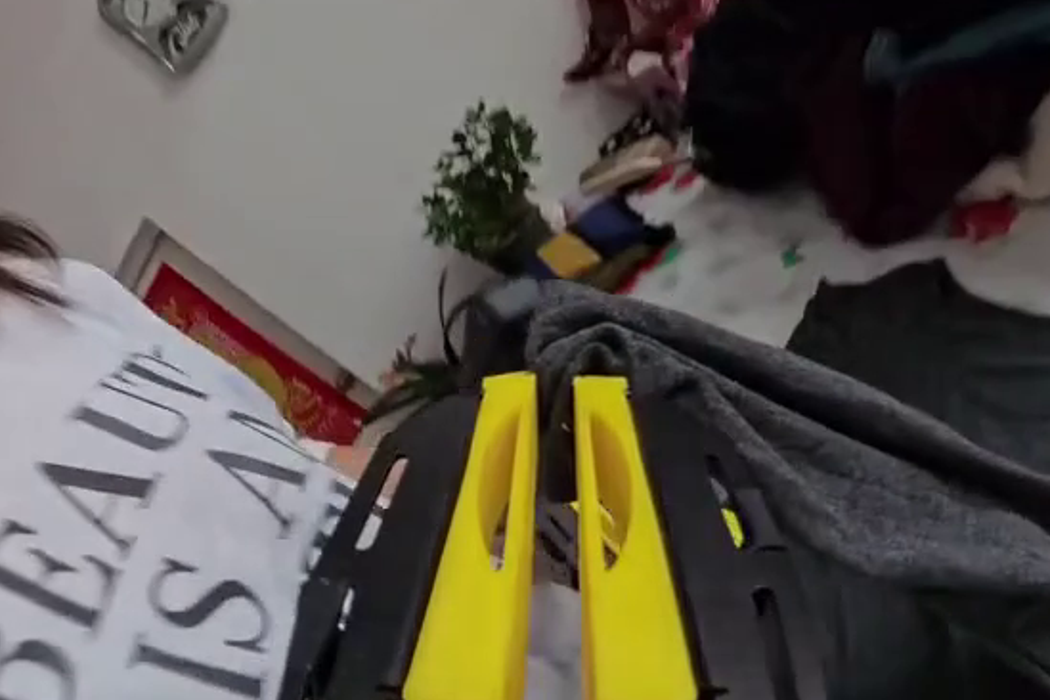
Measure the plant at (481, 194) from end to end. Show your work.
Real size ≈ 42.4 cm
Edge pixels: (459, 251), (513, 113)
Size in pixels = sqrt((513 - 459)^2 + (251 - 113)^2) = 148 px
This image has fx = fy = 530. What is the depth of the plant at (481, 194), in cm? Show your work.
Depth = focal length * real size / size in pixels = 530 * 42.4 / 148 = 151.8 cm
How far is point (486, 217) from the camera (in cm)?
152.3
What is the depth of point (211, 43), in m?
1.608
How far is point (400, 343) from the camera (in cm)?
214.3
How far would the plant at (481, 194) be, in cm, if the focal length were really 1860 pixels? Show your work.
Depth = focal length * real size / size in pixels = 1860 * 42.4 / 148 = 532.9 cm
